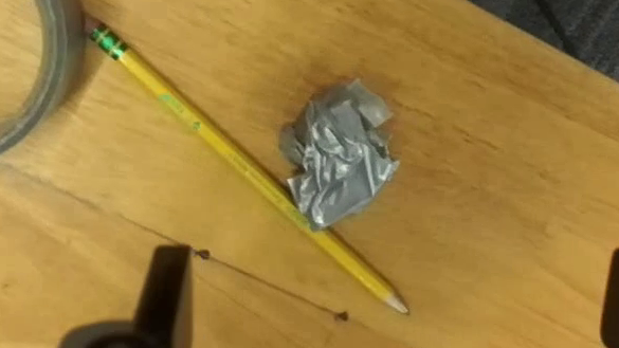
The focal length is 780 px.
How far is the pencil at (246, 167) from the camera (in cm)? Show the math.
Real size ≈ 18.1 cm
Edges: (89, 24), (407, 313)
Size in the image = √((407 − 89)² + (313 − 24)²) = 430 px
Distance from the camera = focal length × real size / size in the image = 780 × 18.1 / 430 = 32.8 cm
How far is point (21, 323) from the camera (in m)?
0.329
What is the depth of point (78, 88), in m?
0.308
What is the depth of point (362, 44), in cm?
31.3
